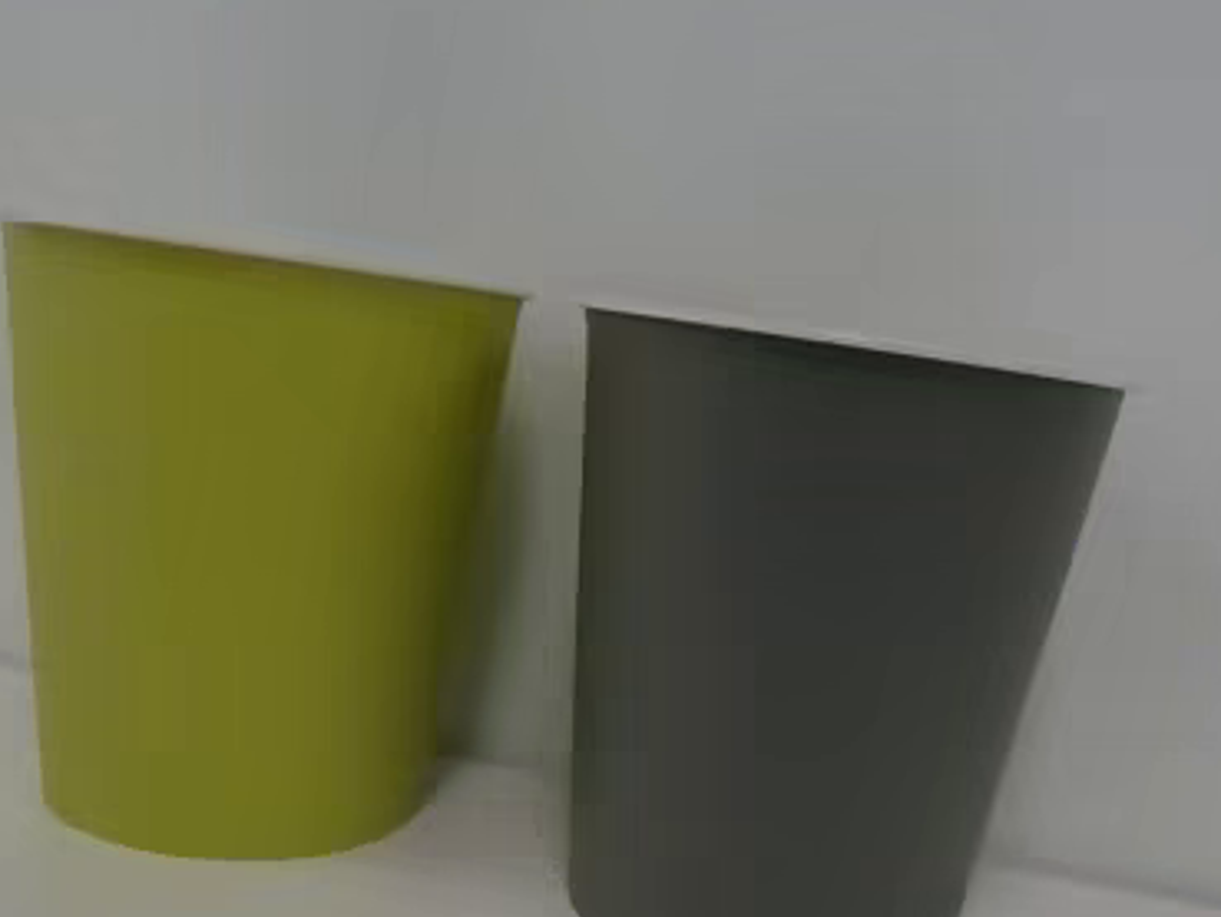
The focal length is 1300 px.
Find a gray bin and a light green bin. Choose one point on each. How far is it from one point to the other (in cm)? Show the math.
Gray bin: pixel (818, 663), depth ≈ 42.4 cm
Light green bin: pixel (249, 547), depth ≈ 46.4 cm
Gap across the image ≈ 20.4 cm
Depth gap = 46.4 - 42.4 = 4.0 cm
Total distance = √(gap across the image² + depth gap²) = √(20.4² + 4.0²) = 20.8 cm
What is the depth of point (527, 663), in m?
0.648
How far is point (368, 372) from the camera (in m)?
0.455
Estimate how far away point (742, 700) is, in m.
0.433
